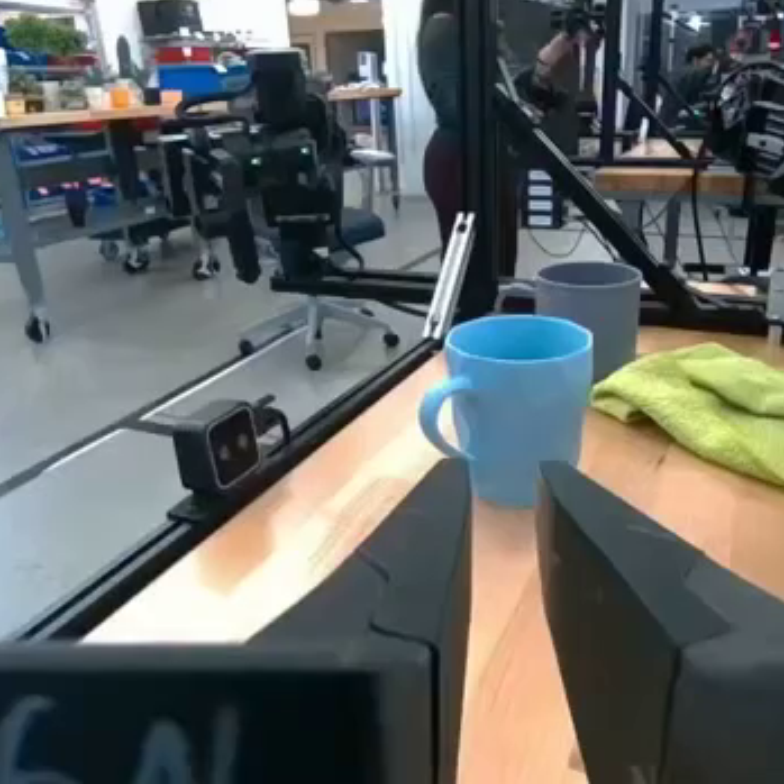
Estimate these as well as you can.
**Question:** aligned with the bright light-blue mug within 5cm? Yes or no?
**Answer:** No

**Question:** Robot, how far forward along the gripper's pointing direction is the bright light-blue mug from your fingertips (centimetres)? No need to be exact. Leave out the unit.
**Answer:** 28

